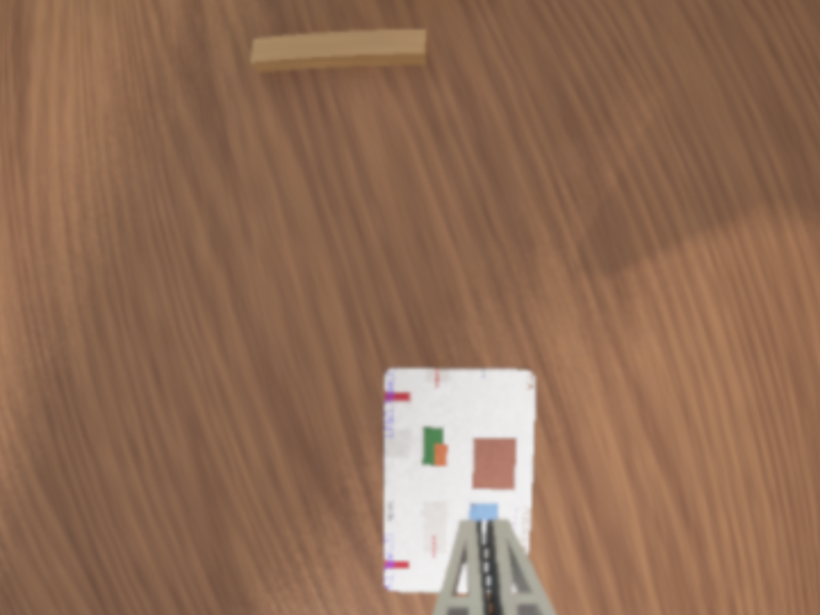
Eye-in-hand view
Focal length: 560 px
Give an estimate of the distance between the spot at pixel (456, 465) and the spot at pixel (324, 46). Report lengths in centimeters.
17cm.
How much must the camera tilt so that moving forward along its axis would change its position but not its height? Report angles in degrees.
84°.
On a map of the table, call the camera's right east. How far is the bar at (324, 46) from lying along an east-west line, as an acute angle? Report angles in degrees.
2°.
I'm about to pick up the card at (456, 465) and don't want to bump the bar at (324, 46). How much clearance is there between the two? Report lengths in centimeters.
12cm.
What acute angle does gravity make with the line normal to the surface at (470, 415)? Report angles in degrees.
0°.
